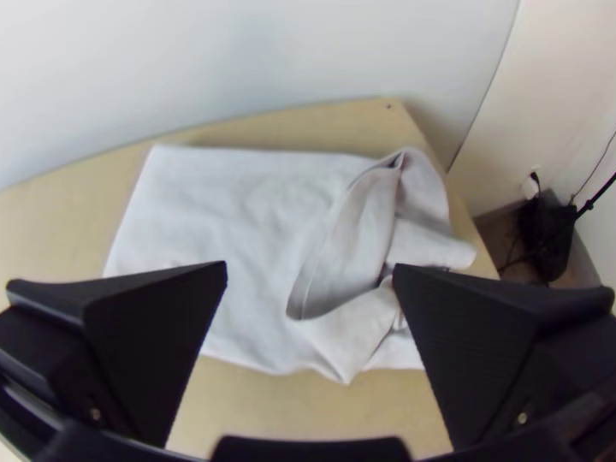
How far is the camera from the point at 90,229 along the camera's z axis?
10.92 inches

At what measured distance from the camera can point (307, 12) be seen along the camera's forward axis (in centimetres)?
28.2

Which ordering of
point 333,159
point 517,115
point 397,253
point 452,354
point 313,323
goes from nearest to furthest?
point 452,354 < point 313,323 < point 397,253 < point 333,159 < point 517,115

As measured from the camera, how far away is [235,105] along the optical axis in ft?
1.25

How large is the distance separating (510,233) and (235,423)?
4.870 feet

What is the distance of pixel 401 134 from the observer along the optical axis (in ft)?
1.11

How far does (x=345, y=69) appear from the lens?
37.3 cm

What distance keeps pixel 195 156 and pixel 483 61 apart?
0.51 metres

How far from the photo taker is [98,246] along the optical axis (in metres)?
0.27

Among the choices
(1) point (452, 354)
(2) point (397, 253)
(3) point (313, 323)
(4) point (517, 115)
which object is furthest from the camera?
(4) point (517, 115)

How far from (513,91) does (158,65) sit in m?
0.69

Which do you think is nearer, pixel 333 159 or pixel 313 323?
pixel 313 323

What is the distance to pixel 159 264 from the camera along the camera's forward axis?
0.729 feet

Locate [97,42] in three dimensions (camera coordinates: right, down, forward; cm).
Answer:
(-25.4, -21.4, 22.7)

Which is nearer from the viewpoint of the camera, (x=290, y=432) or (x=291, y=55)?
(x=290, y=432)

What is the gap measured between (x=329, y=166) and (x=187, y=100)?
9.29 inches

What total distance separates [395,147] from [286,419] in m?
0.31

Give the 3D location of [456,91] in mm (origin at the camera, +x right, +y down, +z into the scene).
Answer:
(281, -254, 456)

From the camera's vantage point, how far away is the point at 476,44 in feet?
1.19

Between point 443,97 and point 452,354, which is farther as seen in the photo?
point 443,97

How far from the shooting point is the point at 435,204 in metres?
0.24

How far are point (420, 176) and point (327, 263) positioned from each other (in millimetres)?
112

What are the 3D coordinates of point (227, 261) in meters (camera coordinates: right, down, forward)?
(-0.064, 0.025, 0.227)
